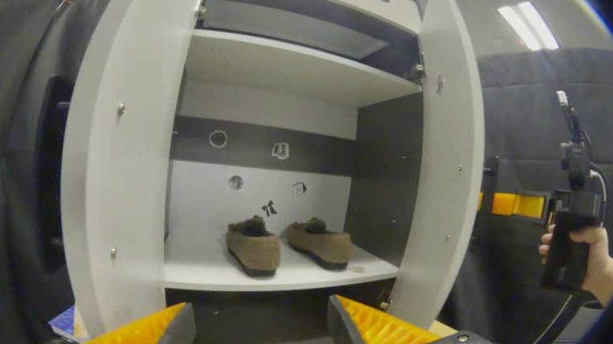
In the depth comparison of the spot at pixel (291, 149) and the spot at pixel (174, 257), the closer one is the spot at pixel (174, 257).
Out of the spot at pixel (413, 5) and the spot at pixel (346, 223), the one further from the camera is the spot at pixel (346, 223).
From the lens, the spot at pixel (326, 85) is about 62.9 centimetres away.
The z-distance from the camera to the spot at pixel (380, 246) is 63.8 centimetres.
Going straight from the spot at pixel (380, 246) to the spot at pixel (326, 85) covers 48.6 centimetres.
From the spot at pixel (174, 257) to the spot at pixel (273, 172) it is 37.0 centimetres.
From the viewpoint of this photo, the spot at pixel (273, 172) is 71.5 centimetres away.
